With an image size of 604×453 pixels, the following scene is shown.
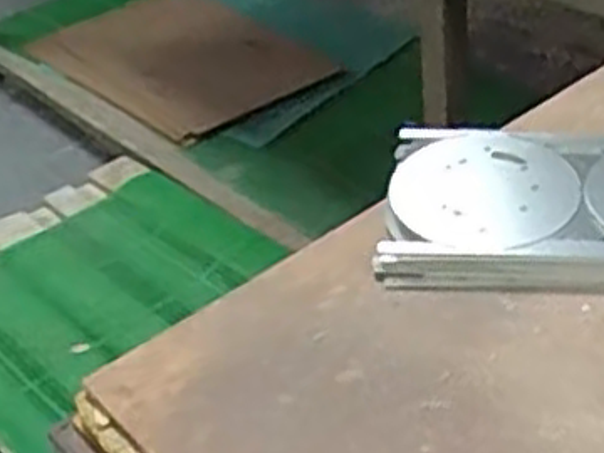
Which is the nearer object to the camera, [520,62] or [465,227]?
[465,227]

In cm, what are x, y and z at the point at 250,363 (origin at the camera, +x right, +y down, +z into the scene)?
(-2.2, 6.0, 47.3)

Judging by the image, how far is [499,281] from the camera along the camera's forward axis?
0.487 m

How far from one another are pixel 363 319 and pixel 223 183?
60.38 inches

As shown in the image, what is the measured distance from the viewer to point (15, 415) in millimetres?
1488

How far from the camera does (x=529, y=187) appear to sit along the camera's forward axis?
1.702 feet

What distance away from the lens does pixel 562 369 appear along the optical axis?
1.454 feet

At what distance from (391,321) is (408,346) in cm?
1.9

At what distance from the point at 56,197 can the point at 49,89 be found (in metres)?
0.443

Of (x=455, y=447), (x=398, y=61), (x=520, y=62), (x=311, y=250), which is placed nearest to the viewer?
(x=455, y=447)

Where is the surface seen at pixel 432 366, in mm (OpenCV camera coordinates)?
(57, 61, 455)

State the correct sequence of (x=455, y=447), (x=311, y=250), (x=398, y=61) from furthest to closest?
(x=398, y=61) > (x=311, y=250) > (x=455, y=447)

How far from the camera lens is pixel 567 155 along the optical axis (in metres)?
0.538

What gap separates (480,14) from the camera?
3.395 ft

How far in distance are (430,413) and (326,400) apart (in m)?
0.045

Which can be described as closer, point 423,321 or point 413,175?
point 423,321

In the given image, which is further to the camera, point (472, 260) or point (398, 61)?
point (398, 61)

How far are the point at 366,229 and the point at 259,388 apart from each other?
109 millimetres

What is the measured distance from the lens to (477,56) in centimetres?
107.3

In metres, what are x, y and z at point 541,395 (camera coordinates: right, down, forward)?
(0.100, 0.071, 0.434)

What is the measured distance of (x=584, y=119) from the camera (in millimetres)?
596

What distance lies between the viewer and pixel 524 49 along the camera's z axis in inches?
40.70

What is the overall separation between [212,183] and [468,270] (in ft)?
4.984
